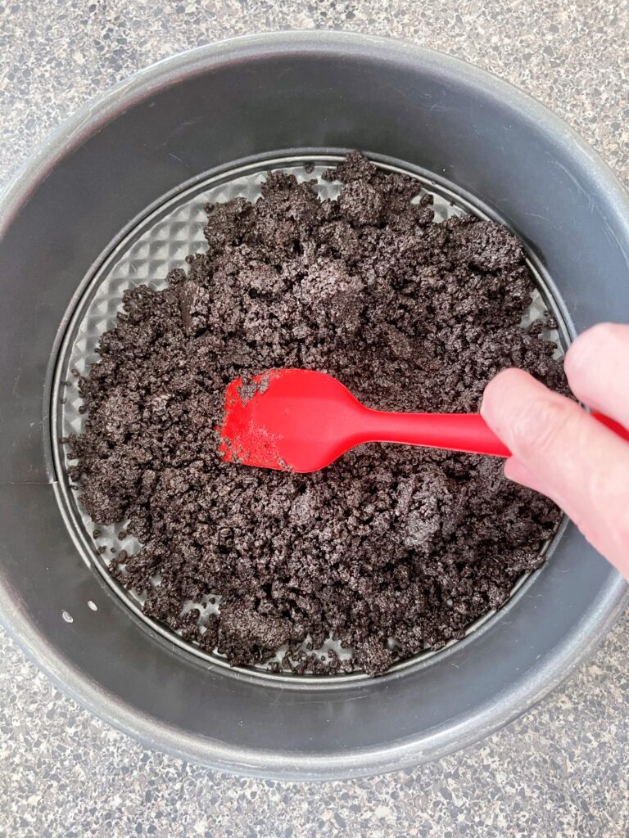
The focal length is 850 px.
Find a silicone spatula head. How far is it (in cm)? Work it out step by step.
Position in the image: (289, 420)
Edges: (222, 425), (364, 410)
Size in pixels = sqrt((364 - 222)^2 + (425 - 410)^2) = 143 px
True size: about 5.9 cm
Depth = focal length * true size / size in pixels = 850 * 5.9 / 143 = 35.1 cm
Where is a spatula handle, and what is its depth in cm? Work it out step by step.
Position in the image: (437, 430)
Edges: (370, 424), (505, 446)
Size in pixels = sqrt((505 - 370)^2 + (446 - 424)^2) = 137 px
True size: about 5.1 cm
Depth = focal length * true size / size in pixels = 850 * 5.1 / 137 = 31.6 cm
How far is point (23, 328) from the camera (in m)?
0.37
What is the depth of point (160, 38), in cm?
40.7
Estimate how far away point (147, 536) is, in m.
0.37
